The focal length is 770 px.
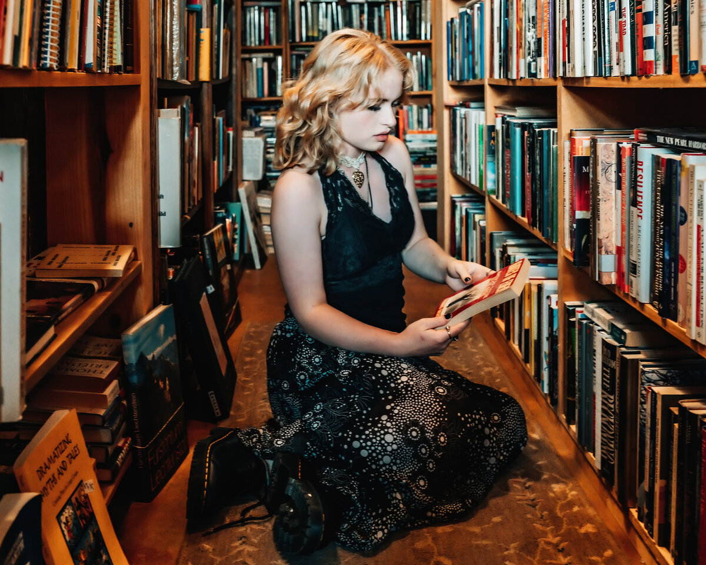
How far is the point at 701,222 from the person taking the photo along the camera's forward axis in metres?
1.12

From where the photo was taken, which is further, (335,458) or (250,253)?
(250,253)

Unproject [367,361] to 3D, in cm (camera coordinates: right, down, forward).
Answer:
(3, 17, 169)

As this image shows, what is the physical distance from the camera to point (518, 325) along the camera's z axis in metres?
2.46

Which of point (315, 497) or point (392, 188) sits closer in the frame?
point (315, 497)

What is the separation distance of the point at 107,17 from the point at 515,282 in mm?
911

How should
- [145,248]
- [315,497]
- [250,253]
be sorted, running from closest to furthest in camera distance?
[315,497]
[145,248]
[250,253]

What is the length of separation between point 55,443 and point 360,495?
0.66 metres

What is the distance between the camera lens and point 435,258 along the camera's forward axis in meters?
1.90

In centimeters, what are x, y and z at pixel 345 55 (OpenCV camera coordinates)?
(-2, -48, 164)

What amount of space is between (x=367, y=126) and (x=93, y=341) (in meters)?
0.78

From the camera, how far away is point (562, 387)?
194 cm

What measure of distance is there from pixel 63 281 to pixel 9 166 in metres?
0.59

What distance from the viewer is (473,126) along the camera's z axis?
318 cm

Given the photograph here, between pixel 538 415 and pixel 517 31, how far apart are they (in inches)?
45.8

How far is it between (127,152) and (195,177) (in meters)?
0.94

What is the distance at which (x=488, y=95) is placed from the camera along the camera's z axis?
2.93 meters

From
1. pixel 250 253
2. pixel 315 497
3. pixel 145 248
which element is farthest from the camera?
pixel 250 253

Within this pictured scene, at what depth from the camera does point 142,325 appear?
1.70 meters

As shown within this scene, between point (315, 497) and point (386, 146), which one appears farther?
point (386, 146)

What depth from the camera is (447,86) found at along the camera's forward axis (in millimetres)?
3949

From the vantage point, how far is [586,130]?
1.73 m

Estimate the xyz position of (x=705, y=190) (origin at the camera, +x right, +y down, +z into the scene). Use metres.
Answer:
(0.50, -0.13, 1.10)
